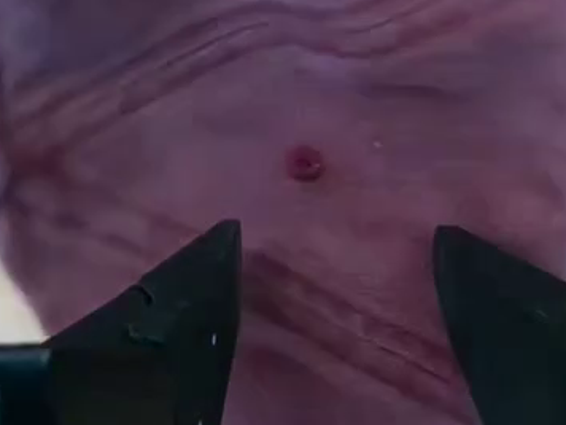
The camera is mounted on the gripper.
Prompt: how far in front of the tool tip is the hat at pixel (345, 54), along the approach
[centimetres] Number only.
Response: 4.3

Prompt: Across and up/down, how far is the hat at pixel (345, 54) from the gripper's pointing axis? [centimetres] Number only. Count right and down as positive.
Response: 0.2, -3.4

